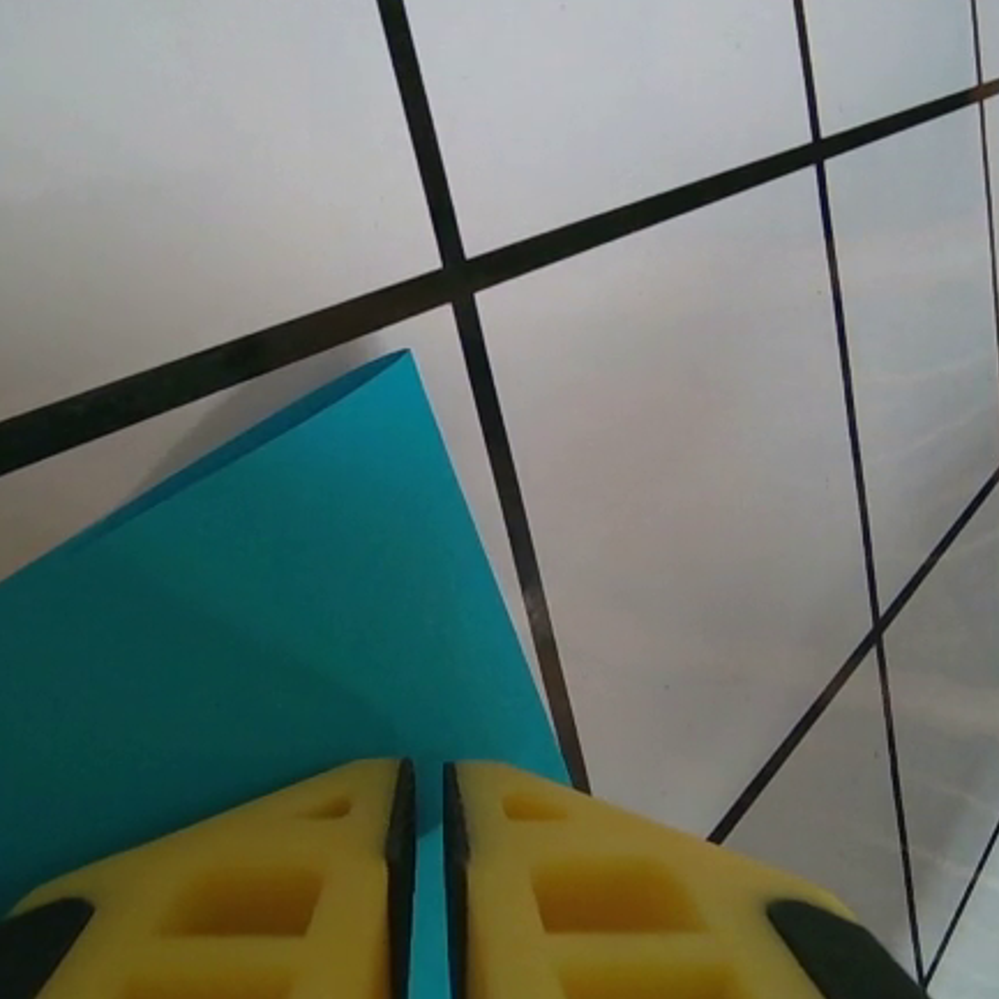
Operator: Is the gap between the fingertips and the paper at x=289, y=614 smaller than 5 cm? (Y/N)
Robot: Y
